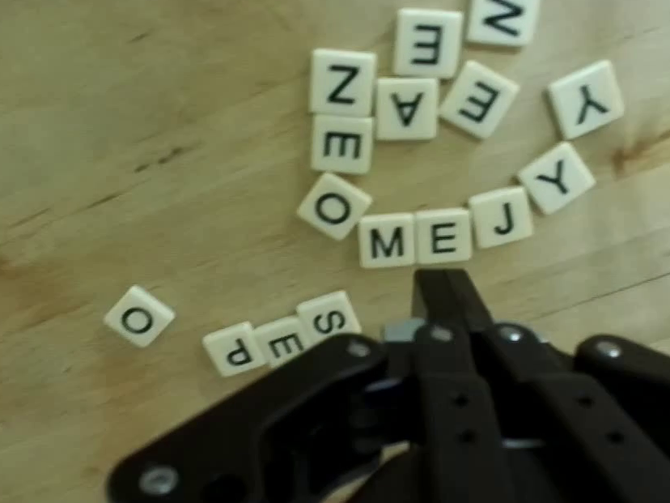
Find the distance between the point at [155, 354] and the camera. (Unit: centimetres) Tell me briefly.

Around 22.6 centimeters.

Find the distance between the point at [442, 245] and the camera. (Unit: centimetres) Tell me briefly.

Around 20.2 centimeters.

Find the distance between the point at [10, 275] and the camera. (Unit: centimetres) Tell me briefly.

Around 21.0 centimeters.

Find the distance between the point at [51, 477] and the camera. (Unit: centimetres) Tell me briefly.

Around 25.3 centimeters.

Find the distance between the point at [111, 91] and the camera. (Unit: centimetres) Tell me briefly.

Around 18.2 centimeters.

